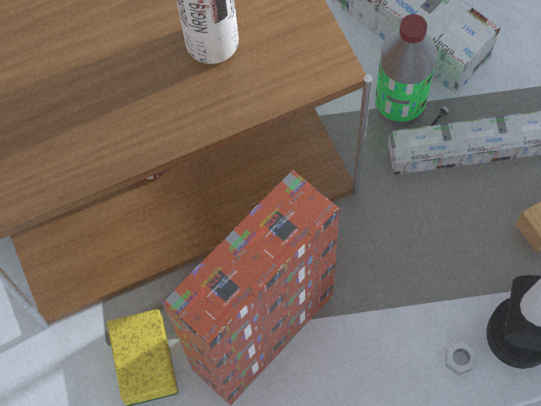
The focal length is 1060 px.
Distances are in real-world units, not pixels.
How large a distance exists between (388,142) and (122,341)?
1.348 feet

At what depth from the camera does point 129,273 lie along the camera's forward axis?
126.6cm

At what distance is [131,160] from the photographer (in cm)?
101.4

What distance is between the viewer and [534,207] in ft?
4.101

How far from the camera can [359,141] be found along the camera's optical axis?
45.90 inches

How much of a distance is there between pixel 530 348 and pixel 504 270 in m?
0.135

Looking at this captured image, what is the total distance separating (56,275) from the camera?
49.91 inches

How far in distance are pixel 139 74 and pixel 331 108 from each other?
37.2 cm

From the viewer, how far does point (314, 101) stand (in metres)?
1.032

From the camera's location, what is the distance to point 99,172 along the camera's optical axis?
1010 millimetres

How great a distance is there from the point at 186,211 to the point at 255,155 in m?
0.112

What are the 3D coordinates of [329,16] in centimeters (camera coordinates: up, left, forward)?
(18.8, -5.9, 106.6)

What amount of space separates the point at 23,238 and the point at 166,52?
359mm

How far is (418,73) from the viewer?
1.217m

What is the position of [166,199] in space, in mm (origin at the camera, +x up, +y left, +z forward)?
(5, 128, 1300)

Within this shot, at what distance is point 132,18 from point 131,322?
35.7 centimetres

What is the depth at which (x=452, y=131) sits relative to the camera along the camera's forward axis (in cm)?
129.9

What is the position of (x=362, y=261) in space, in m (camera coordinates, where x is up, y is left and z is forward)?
(-0.071, -0.111, 1.278)
